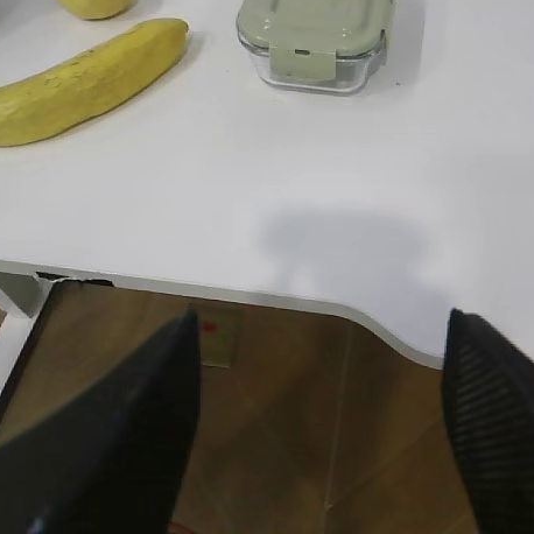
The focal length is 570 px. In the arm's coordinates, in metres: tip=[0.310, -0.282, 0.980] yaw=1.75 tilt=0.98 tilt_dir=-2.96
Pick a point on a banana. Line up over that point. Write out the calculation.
Banana: pixel (27, 111)
Where the gripper would land: (312, 487)
Offset right in the picture ≈ -0.190 m
Offset up in the picture ≈ 0.232 m
Picture right, in the arm's axes = (cos(yaw), sin(yaw)) = (cos(1.75), sin(1.75)) = (-0.178, 0.984)
Picture up, in the arm's axes = (-sin(yaw), cos(yaw)) = (-0.984, -0.178)
Move = offset right × picture right + offset up × picture up = -0.190 × (-0.178, 0.984) + 0.232 × (-0.984, -0.178) = (-0.194, -0.228) m
New position = tip + move = (0.310, -0.282) + (-0.194, -0.228) = (0.116, -0.510) m
Distance to move = √((-0.194)² + (-0.228)²) = 0.299 m
Already lined up (within 0.02 m)? 0.299 ≥ 0.02, so no
